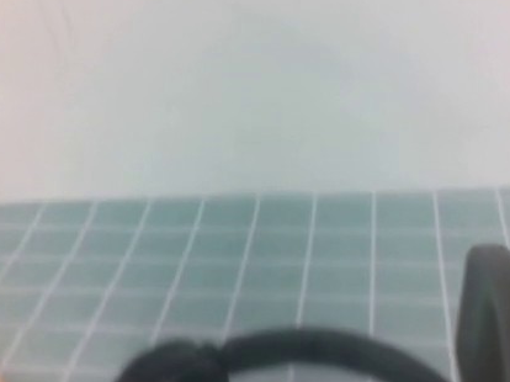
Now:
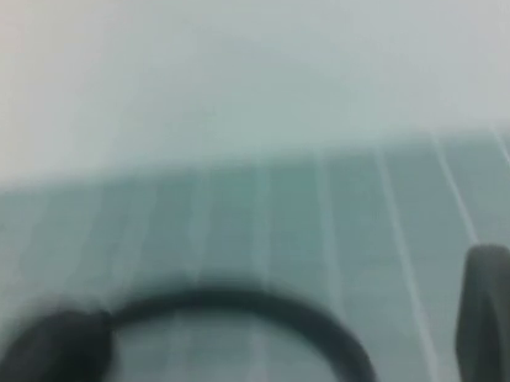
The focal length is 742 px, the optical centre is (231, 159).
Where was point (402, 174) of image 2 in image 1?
out of view
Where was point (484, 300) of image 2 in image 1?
on the gripper
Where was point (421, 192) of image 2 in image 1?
out of view
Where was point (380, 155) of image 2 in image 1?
out of view
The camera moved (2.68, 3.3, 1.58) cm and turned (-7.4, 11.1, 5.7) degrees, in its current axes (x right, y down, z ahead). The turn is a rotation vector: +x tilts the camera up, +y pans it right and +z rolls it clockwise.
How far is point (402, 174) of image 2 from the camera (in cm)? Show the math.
Match in image 1: out of view, so can't triangulate
Depth by eye ~ 47.6 cm
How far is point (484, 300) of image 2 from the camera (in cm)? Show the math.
Match in image 1: it moves with the camera, so can't triangulate
Depth by eye ~ 9.7 cm
